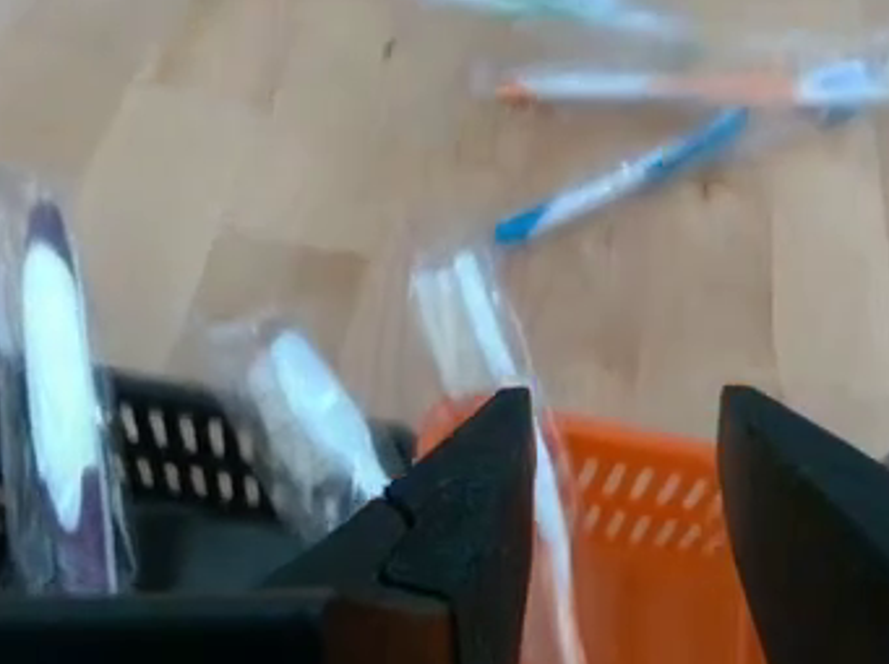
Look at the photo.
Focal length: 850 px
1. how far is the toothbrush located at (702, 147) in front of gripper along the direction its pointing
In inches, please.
8.6
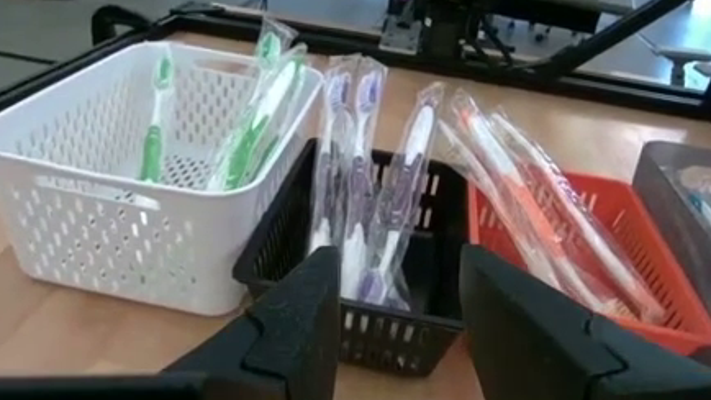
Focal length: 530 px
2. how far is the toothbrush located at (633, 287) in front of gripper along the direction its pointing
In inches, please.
5.8
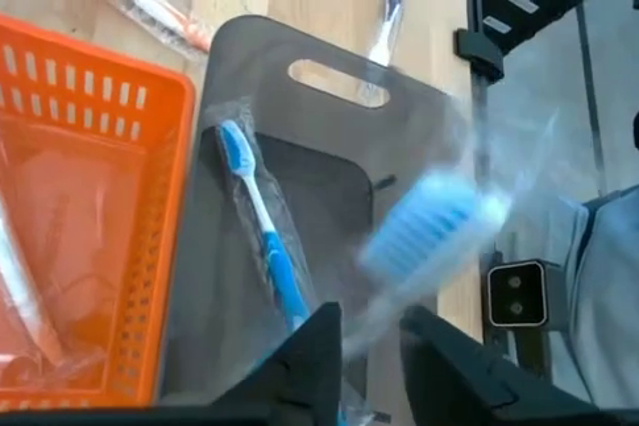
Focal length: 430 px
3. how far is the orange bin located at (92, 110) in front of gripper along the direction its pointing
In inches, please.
4.2
